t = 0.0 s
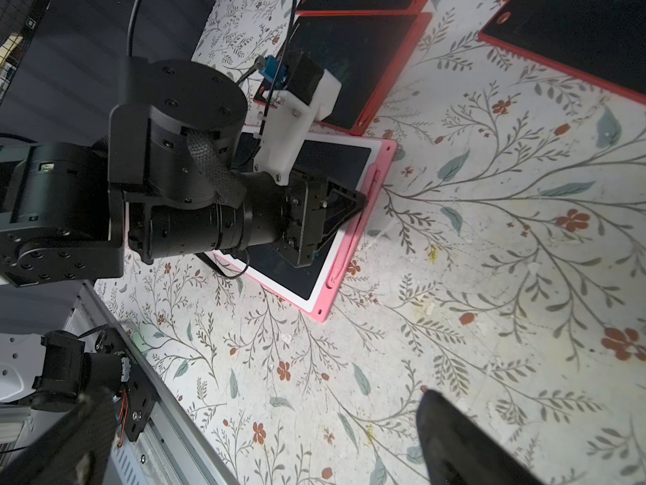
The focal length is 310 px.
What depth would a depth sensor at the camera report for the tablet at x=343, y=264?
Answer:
roughly 32.5 cm
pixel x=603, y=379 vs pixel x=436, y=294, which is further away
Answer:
pixel x=436, y=294
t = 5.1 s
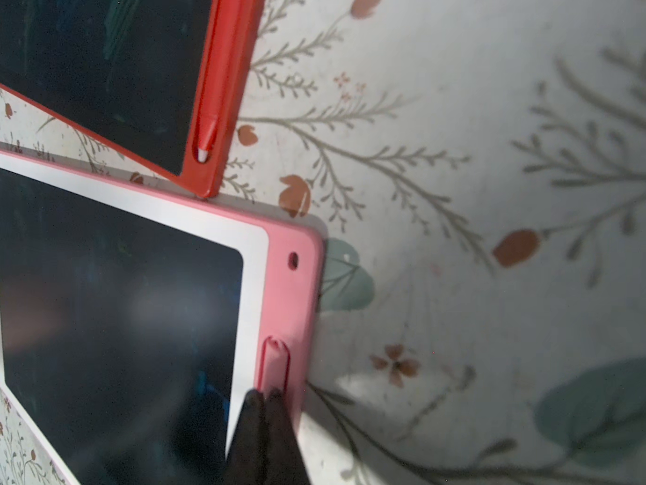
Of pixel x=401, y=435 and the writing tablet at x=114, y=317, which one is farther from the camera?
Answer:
the writing tablet at x=114, y=317
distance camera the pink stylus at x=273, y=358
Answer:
roughly 9.6 cm
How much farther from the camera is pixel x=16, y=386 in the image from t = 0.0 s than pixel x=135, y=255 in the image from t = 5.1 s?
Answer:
19.4 cm
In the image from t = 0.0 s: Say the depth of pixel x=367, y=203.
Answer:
roughly 33.2 cm
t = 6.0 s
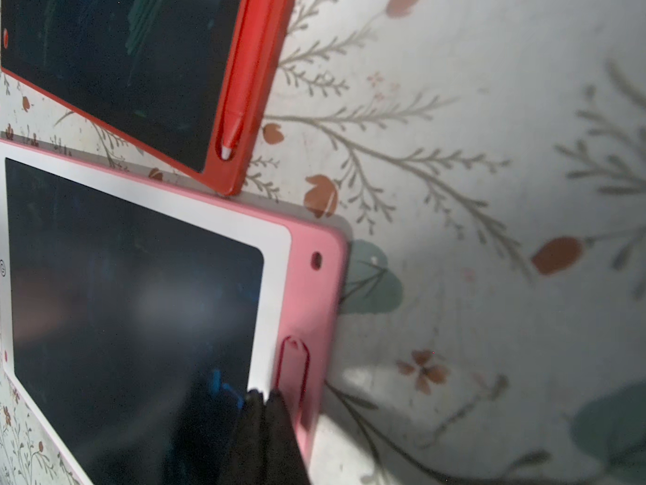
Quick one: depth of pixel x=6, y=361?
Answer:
roughly 22.4 cm
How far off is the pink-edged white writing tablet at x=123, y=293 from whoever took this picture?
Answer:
roughly 13.1 cm
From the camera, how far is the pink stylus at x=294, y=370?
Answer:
roughly 9.6 cm
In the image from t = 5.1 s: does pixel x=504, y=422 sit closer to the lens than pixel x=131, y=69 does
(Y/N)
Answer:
Y
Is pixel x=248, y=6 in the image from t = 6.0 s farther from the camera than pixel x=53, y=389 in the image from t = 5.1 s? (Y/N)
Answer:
N
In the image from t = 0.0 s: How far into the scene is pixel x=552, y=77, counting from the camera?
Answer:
roughly 28.4 cm
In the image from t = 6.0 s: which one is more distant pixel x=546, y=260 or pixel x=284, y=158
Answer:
pixel x=284, y=158
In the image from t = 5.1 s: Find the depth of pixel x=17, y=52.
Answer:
roughly 14.4 cm
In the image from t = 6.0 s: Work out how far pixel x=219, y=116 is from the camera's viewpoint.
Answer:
roughly 9.7 cm
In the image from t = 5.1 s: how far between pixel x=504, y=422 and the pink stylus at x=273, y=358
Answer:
roughly 5.7 cm
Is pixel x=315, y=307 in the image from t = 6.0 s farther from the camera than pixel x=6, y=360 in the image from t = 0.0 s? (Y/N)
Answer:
N
